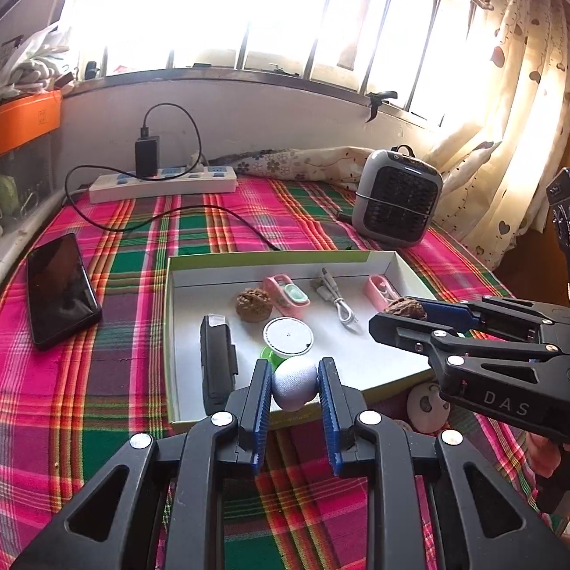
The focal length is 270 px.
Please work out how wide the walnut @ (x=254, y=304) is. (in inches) 1.2 in
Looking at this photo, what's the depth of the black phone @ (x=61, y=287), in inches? 7.4 in
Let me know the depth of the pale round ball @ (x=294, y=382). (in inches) 4.2 in
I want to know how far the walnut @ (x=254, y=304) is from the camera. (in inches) 8.2 in
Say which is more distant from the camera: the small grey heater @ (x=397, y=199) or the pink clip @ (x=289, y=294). the small grey heater
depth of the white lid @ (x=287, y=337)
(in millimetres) 177 mm
